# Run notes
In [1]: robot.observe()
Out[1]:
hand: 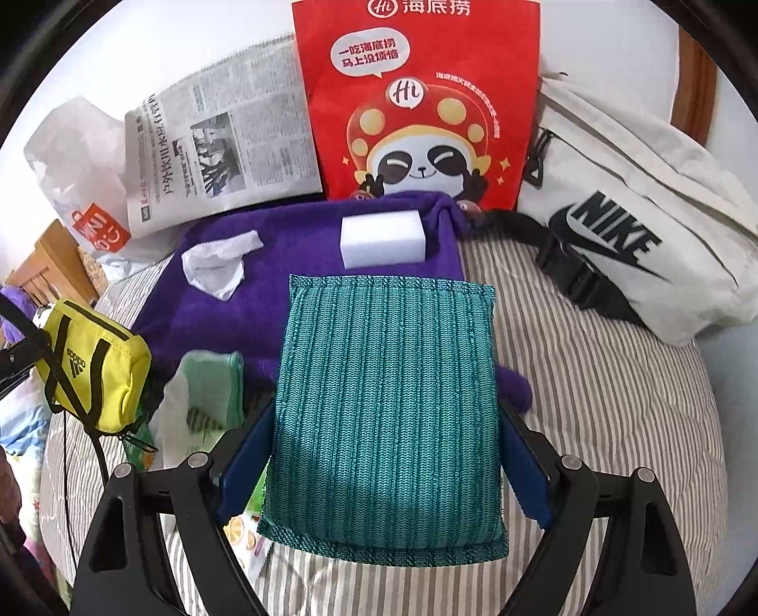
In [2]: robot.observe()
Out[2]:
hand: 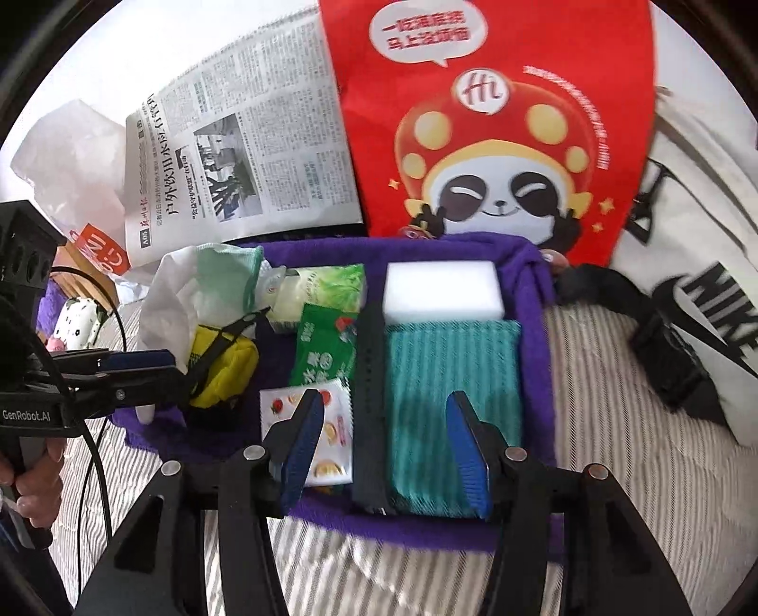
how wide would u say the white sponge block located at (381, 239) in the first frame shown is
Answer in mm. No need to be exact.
81 millimeters
